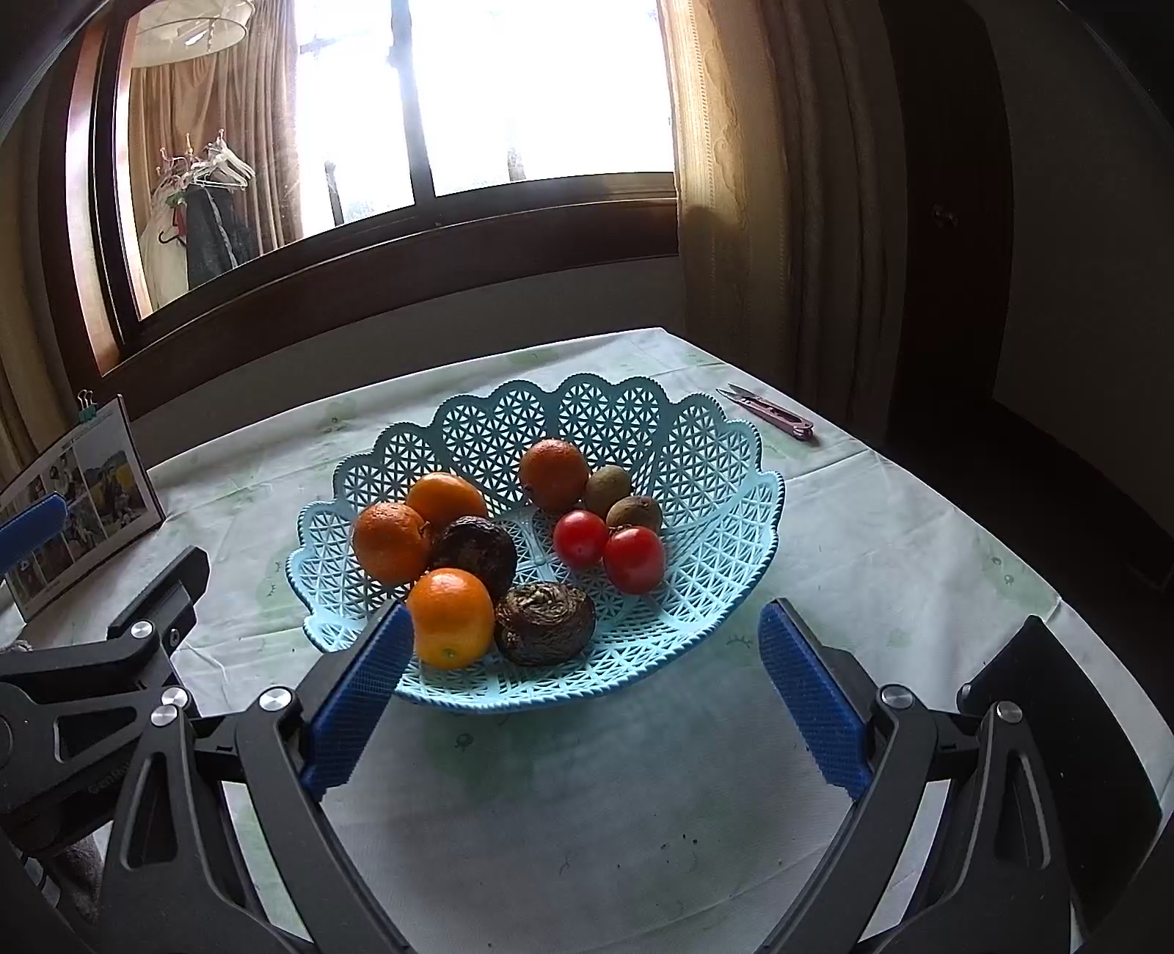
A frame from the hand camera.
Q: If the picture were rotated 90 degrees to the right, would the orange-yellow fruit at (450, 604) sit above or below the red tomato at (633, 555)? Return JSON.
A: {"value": "above"}
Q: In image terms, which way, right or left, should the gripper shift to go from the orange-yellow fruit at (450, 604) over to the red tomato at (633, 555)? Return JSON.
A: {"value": "right"}
